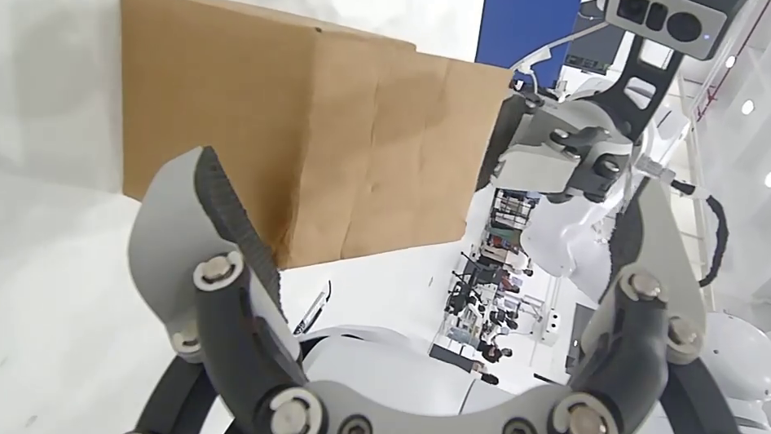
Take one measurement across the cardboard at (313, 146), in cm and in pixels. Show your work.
Real span ≈ 14.2 cm
Endpoints: (123, 100), (474, 186)
Span in the image = √((474 - 123)² + (186 - 100)²) = 361 px
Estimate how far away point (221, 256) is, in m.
0.079
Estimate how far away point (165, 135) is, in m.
0.135
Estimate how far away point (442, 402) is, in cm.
42.9
